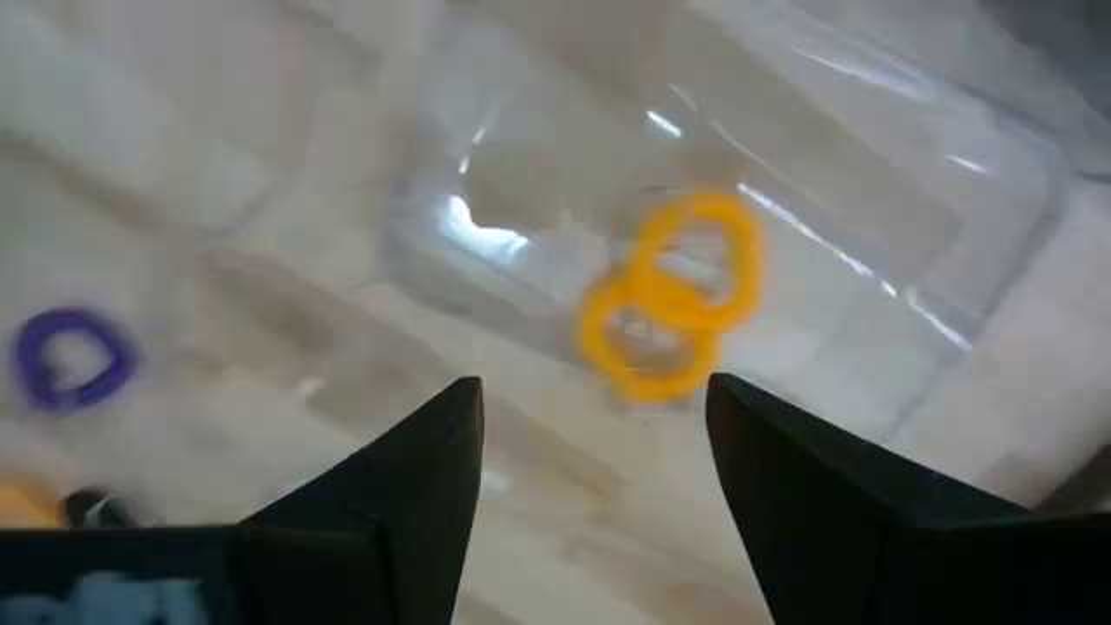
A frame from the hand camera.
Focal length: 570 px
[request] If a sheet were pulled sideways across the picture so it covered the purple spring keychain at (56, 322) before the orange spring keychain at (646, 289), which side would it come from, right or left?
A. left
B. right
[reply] A
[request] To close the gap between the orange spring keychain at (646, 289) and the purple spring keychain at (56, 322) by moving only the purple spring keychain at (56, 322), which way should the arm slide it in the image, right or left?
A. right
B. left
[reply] A
